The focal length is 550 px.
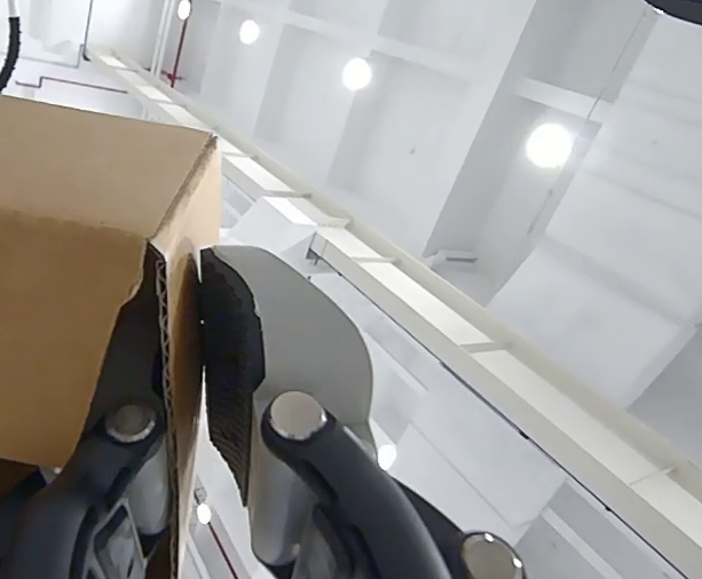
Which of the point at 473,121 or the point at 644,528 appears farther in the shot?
the point at 473,121

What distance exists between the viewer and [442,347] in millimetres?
4314

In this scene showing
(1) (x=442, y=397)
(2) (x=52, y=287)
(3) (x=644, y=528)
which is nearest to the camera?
(2) (x=52, y=287)

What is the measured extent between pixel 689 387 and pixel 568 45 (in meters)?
3.248

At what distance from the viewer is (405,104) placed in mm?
5890

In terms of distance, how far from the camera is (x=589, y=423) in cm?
409.9

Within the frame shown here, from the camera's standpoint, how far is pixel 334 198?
624.0 centimetres

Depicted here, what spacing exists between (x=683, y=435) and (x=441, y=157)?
3179 millimetres

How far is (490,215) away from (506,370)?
2.117m

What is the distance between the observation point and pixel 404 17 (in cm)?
585.9

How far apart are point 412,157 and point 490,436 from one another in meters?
2.882

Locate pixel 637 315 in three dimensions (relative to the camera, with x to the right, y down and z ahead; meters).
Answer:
(2.271, 0.227, 4.896)

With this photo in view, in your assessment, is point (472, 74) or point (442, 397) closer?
point (442, 397)

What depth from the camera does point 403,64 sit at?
587.4 cm

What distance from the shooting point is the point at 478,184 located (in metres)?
5.613

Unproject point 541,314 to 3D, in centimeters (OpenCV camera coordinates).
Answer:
(160.5, 24.0, 519.2)

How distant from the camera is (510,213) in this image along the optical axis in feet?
18.772

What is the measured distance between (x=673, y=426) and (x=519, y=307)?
61.40 inches

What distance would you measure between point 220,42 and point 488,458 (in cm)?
621.3

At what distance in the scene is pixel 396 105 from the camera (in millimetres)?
5954

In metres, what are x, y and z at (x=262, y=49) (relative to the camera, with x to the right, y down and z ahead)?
(-1.185, -3.066, 6.978)

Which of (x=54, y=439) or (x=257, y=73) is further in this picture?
(x=257, y=73)

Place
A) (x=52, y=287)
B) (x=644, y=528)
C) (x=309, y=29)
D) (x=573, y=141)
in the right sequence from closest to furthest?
(x=52, y=287), (x=644, y=528), (x=573, y=141), (x=309, y=29)
